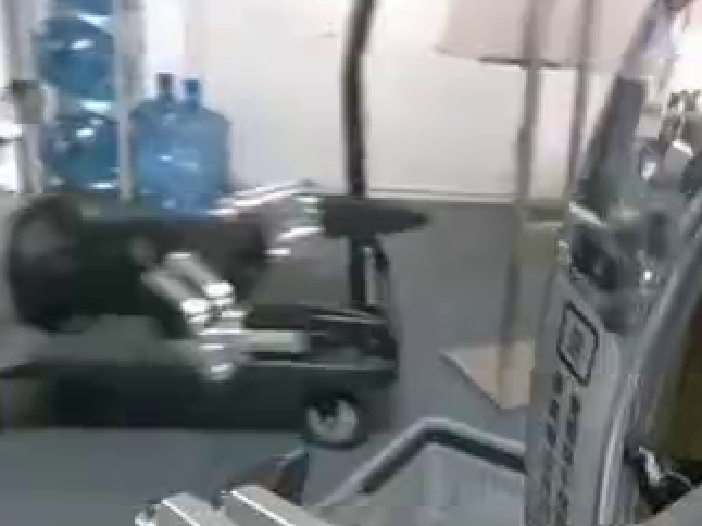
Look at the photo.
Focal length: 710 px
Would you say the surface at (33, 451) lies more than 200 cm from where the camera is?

no

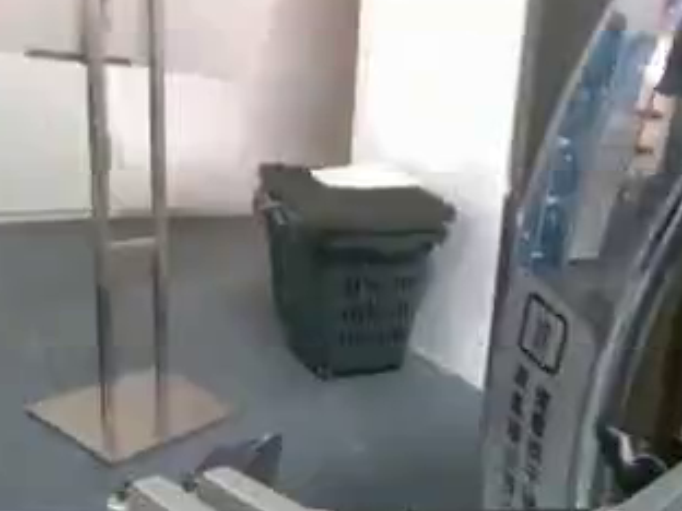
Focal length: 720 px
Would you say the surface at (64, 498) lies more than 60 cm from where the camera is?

yes

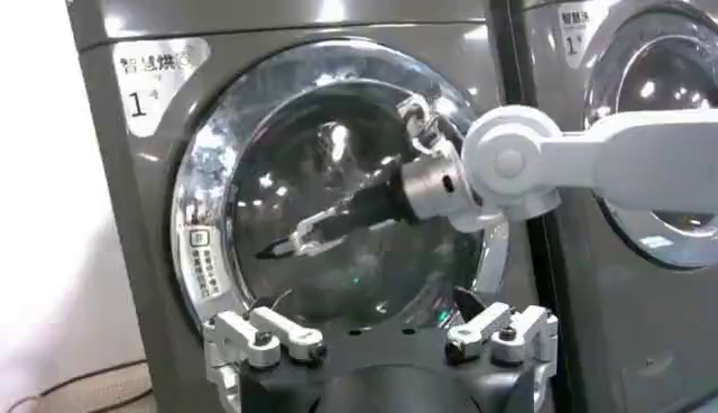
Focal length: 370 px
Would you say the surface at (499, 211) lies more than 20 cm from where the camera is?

yes

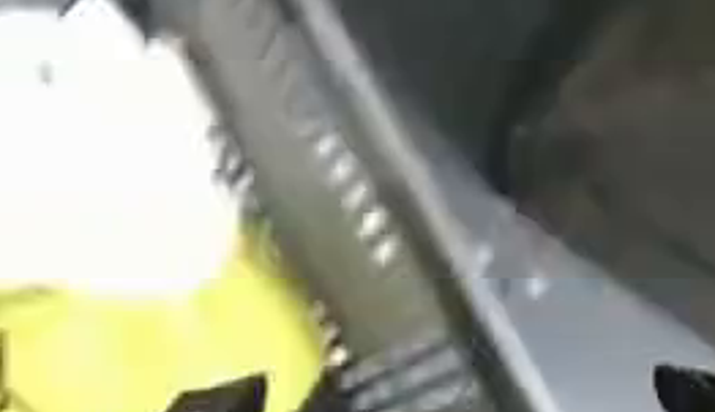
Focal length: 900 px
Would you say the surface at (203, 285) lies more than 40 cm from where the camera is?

yes

